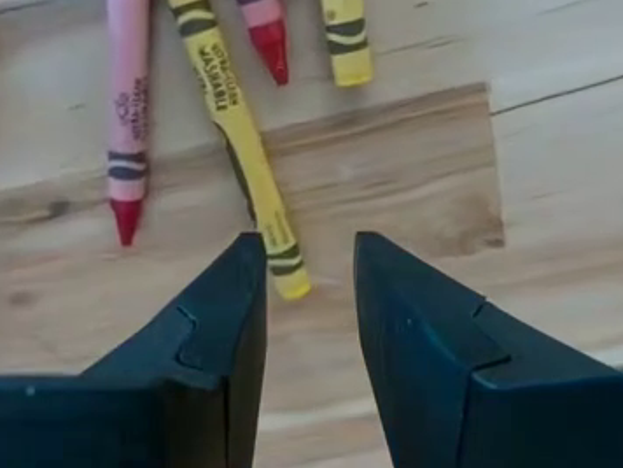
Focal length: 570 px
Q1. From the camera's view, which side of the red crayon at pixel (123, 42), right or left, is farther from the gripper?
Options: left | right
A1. left

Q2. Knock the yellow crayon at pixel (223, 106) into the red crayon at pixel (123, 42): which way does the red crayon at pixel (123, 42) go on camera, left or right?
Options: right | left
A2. left

